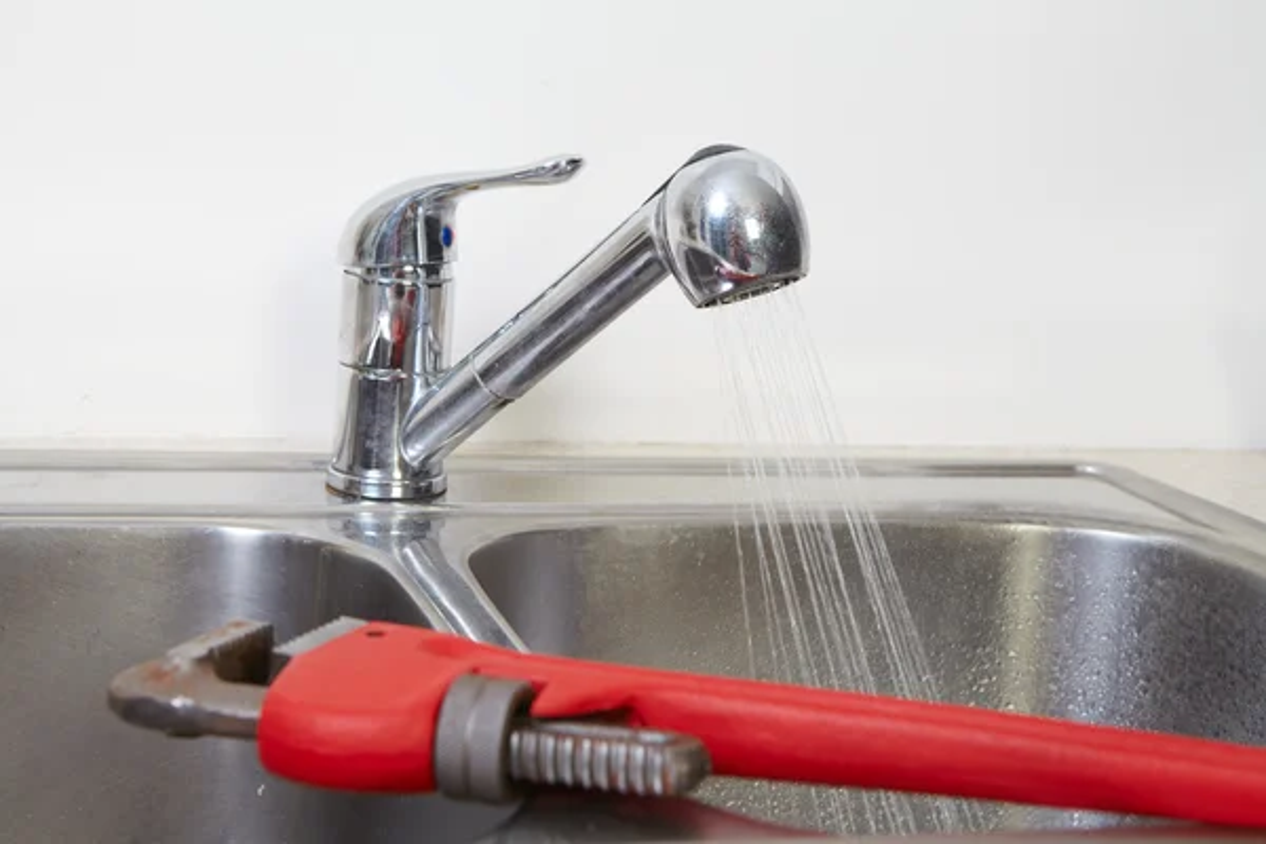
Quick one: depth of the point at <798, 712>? 689mm
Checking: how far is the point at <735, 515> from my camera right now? 1032mm
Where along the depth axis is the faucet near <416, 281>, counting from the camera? 986mm
